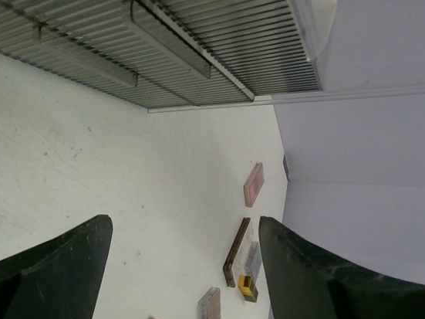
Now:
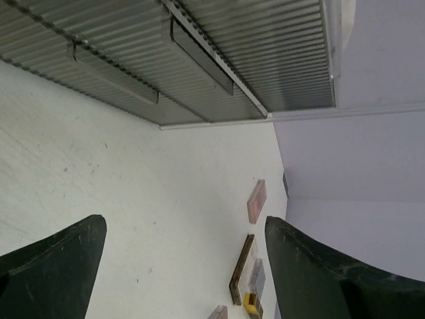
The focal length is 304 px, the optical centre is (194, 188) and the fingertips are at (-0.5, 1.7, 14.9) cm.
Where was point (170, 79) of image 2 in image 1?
[145, 62]
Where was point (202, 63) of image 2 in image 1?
[172, 46]
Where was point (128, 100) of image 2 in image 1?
[108, 83]
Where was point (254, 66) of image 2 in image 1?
[232, 48]
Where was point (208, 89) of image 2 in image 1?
[184, 72]
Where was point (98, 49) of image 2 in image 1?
[65, 31]
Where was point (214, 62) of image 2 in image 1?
[187, 44]
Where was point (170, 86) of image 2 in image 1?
[147, 69]
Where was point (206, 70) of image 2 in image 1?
[176, 53]
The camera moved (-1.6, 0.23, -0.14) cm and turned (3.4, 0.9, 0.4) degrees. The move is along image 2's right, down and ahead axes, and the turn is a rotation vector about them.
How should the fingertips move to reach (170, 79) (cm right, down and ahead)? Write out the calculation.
In image 1: (145, 62)
Lens distortion: small
Corrected for the turn = (145, 62) rotated by (-3.4, -0.9, -0.4) degrees = (140, 83)
Parallax in x = 140 − 170 = -30 px
Pixels from centre = 140 − 194 = -54 px
Depth = (focal length × move right − pixels from centre × move ahead) ÷ parallax = (304 × (-1.6) − (-54) × (-0.14)) ÷ (-30) = (-486.4 − 7.56) ÷ (-30) = -493.96 ÷ (-30) = 16.5 cm
Right of the camera = (x − centre x) × depth ÷ focal length = (170 − 194) × 16.5 ÷ 304 = -1.3 cm
Down from the camera = (y − centre y) × depth ÷ focal length = (79 − 188) × 16.5 ÷ 304 = -5.9 cm
From the fingertips = (right, down, depth) − fingertips = (-1.3, -5.9, 16.5) − (-0.5, 1.7, 14.9) = (-0.8, -7.6, 1.6) cm
Would the fingertips close on that exact spot? no
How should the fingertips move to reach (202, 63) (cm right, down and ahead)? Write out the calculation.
In image 1: (172, 46)
Lens distortion: small
Corrected for the turn = (172, 46) rotated by (-3.4, -0.9, -0.4) degrees = (167, 67)
Parallax in x = 167 − 202 = -35 px
Pixels from centre = 167 − 194 = -27 px
Depth = (focal length × move right − pixels from centre × move ahead) ÷ parallax = (304 × (-1.6) − (-27) × (-0.14)) ÷ (-35) = (-486.4 − 3.78) ÷ (-35) = -490.18 ÷ (-35) = 14.0 cm
Right of the camera = (x − centre x) × depth ÷ focal length = (202 − 194) × 14.0 ÷ 304 = 0.4 cm
Down from the camera = (y − centre y) × depth ÷ focal length = (63 − 188) × 14.0 ÷ 304 = -5.8 cm
From the fingertips = (right, down, depth) − fingertips = (0.4, -5.8, 14.0) − (-0.5, 1.7, 14.9) = (0.9, -7.5, -0.9) cm
Would the fingertips close on that exact spot? no
